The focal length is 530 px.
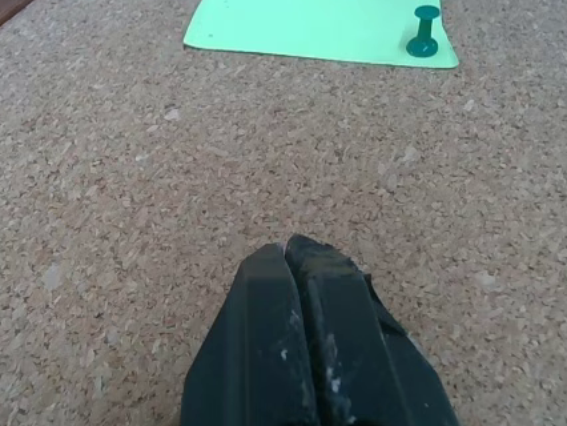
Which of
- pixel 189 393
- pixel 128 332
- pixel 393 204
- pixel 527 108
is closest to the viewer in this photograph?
pixel 189 393

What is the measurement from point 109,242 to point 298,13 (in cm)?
10.0

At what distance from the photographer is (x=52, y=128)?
0.440 feet

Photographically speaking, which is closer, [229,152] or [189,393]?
[189,393]

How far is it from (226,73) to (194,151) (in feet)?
0.105

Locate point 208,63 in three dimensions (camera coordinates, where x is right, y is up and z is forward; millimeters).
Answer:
(-22, 44, 152)

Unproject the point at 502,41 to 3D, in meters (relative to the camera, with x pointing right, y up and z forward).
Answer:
(0.064, 0.050, 0.158)

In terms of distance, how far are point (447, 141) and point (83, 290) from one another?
9.1cm

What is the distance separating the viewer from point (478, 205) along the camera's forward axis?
11.8 centimetres

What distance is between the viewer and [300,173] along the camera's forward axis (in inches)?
4.87

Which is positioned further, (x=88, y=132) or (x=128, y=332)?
(x=88, y=132)

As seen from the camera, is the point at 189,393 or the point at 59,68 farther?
the point at 59,68

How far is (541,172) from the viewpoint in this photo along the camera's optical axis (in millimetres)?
124

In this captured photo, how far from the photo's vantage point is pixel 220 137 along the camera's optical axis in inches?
5.18

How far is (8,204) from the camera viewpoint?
118mm

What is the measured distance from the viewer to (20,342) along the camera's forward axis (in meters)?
0.096

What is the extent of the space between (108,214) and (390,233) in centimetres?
6.2

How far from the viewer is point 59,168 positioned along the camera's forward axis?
0.410 feet

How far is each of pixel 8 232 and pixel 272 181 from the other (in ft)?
0.198

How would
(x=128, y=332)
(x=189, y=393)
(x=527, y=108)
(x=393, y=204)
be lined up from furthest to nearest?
(x=527, y=108)
(x=393, y=204)
(x=128, y=332)
(x=189, y=393)

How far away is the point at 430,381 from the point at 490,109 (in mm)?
91

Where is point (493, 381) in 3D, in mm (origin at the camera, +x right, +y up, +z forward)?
(36, -29, 93)

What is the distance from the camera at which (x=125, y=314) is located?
0.100 meters
